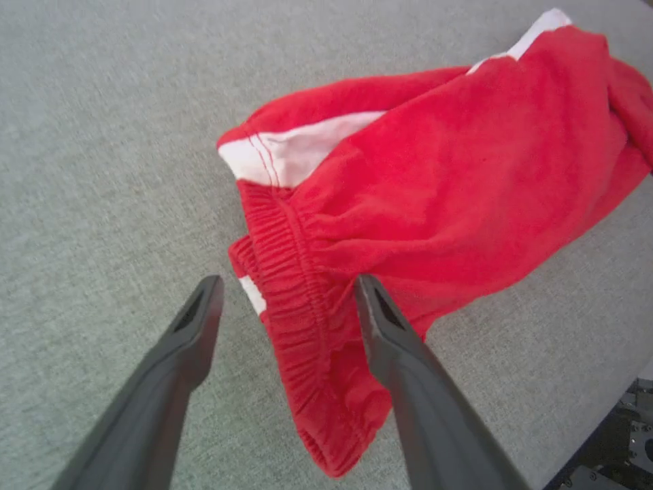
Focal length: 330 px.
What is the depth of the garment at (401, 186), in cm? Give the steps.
Physical size ≈ 13.0 cm
Edge pixels: (310, 90), (498, 289)
Size in pixels = √((498 − 310)² + (289 − 90)²) = 274 px
Distance from the camera = focal length × physical size / size in pixels = 330 × 13.0 / 274 = 15.7 cm
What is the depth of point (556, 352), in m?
0.171
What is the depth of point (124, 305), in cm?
14.0
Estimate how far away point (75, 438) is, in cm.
12.0
